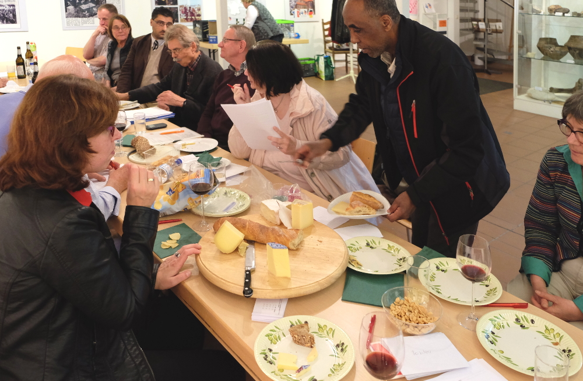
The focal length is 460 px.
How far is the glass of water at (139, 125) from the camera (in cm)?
314.8
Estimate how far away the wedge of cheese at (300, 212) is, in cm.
171.5
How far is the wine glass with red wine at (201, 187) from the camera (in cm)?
179.5
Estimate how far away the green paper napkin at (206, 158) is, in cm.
260.5
